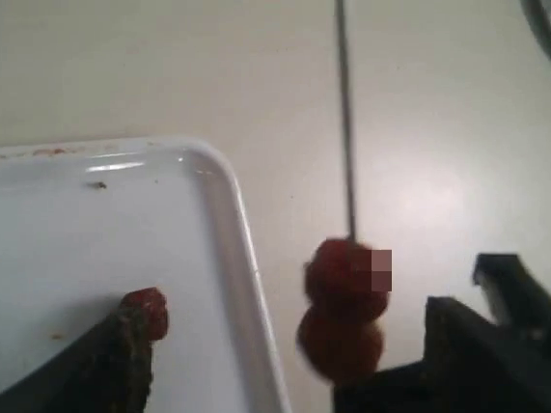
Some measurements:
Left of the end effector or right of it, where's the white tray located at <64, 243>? left
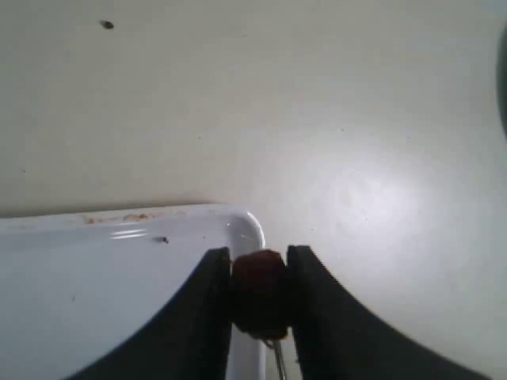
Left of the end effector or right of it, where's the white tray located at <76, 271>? left
